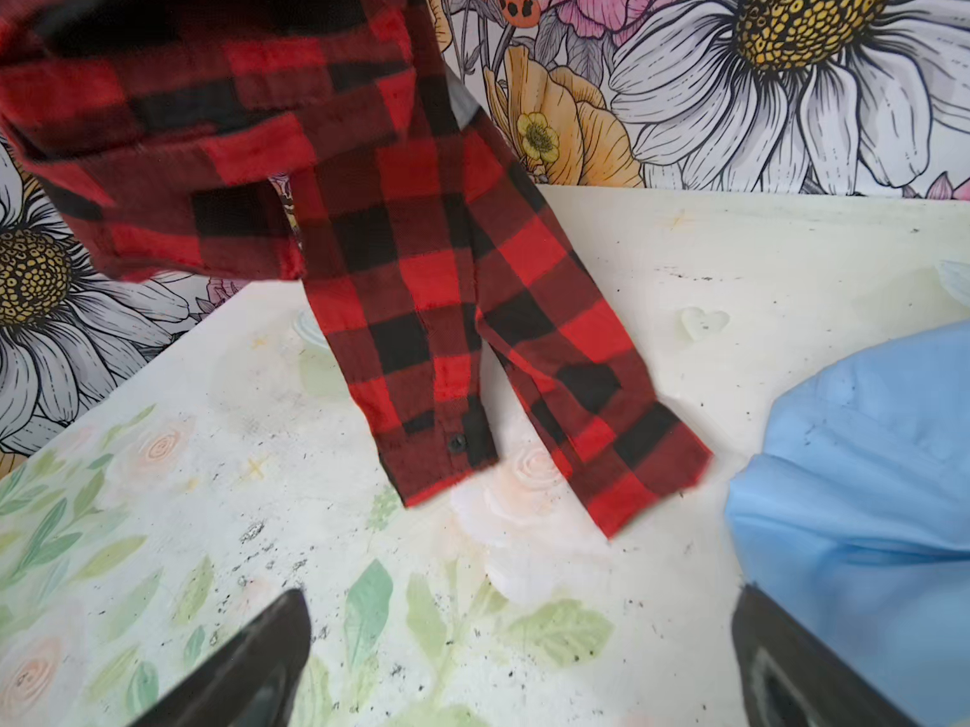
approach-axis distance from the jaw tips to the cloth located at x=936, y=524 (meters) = 0.061
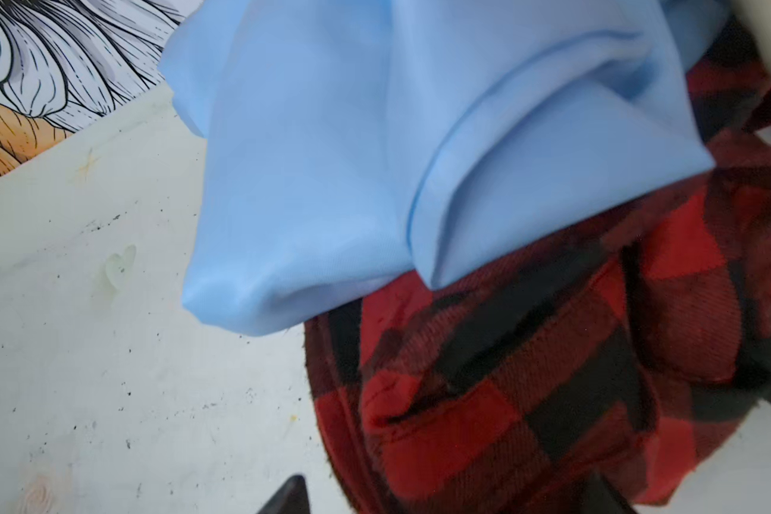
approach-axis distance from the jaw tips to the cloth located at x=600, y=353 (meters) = 0.020
